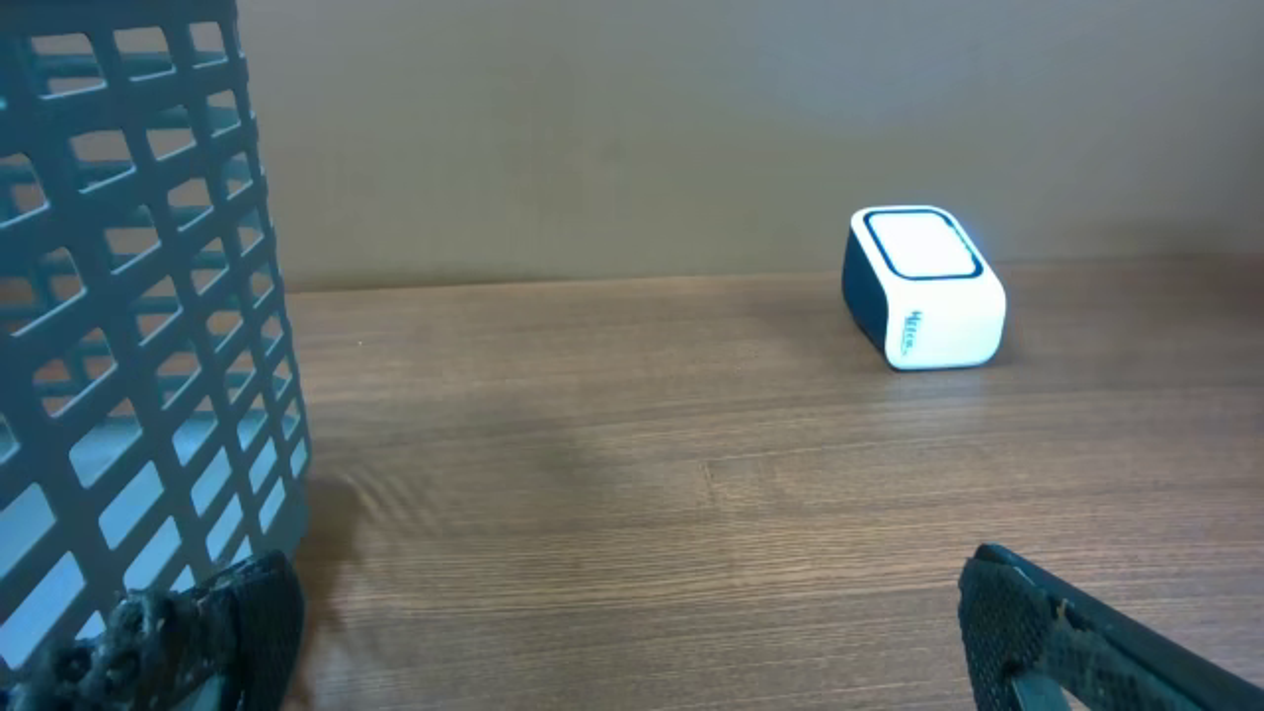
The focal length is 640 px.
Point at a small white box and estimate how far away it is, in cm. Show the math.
Pixel: (923, 293)
Edges: (842, 287), (1002, 287)
Apparent size = 1002 - 842 = 160 px
Actual size ≈ 12.0 cm
Depth = focal length × actual size / apparent size = 640 × 12.0 / 160 = 48.0 cm
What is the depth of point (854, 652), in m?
0.274
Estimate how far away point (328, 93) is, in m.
0.535
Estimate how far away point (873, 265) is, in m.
0.476
